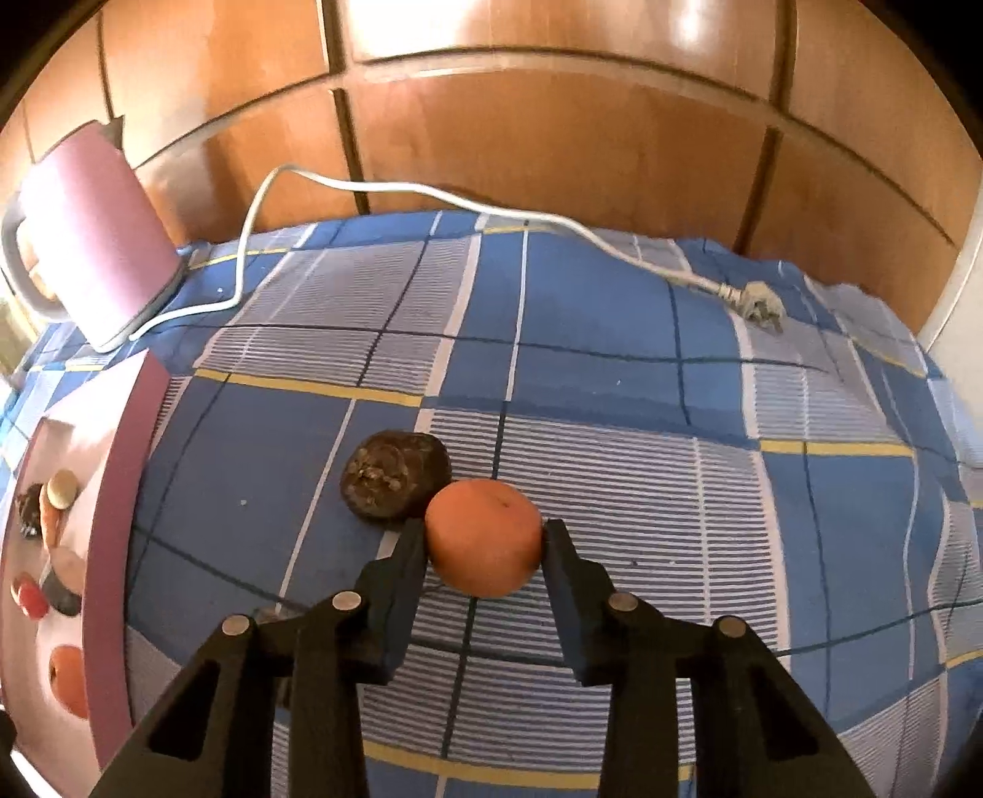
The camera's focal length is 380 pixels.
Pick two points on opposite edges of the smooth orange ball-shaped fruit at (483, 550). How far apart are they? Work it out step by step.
True size ≈ 3.9 cm
Edge pixels: (483, 479), (483, 597)
Size in pixels = 597 − 479 = 118 px
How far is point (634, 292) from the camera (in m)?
0.203
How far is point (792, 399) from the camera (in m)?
0.159
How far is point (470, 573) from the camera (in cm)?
10.9
